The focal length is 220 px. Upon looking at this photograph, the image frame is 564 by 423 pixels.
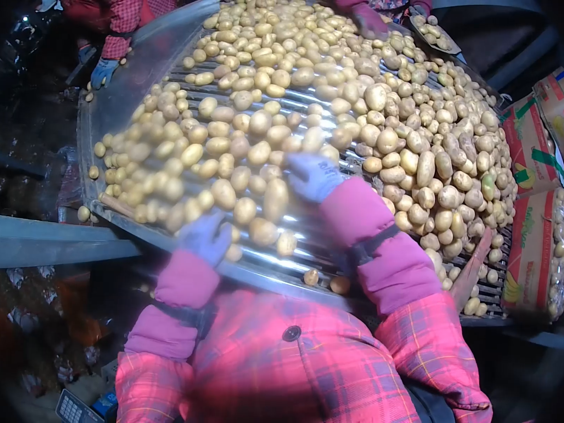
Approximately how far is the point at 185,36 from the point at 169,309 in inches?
32.44

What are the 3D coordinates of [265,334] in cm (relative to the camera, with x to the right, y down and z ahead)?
(-1.7, 13.0, 20.2)

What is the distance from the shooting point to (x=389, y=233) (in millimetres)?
281

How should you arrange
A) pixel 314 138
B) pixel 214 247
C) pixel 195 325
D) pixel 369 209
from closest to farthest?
pixel 369 209
pixel 195 325
pixel 214 247
pixel 314 138

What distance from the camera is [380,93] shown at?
412 mm

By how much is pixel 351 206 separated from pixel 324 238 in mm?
149

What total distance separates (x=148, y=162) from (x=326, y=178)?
401mm

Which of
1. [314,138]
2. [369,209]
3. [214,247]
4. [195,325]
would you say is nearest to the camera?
[369,209]

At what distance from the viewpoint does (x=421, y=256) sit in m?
0.254

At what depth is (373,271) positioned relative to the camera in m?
0.272

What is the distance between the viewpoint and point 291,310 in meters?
0.231

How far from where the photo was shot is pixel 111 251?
373mm

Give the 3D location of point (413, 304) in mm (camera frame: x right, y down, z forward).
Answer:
(165, 117, 217)

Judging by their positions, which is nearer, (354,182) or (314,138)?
(354,182)

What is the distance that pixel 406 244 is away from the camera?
0.260 m

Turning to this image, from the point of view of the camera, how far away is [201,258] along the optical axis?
0.344 meters

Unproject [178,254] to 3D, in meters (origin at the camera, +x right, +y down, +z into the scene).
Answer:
(-0.178, 0.074, 0.340)

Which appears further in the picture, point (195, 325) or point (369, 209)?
point (195, 325)

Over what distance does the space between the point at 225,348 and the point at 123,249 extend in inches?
15.43

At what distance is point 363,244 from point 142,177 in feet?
1.596

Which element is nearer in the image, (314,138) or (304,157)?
(304,157)

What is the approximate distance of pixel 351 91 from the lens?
0.433 meters

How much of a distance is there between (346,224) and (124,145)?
1.814ft
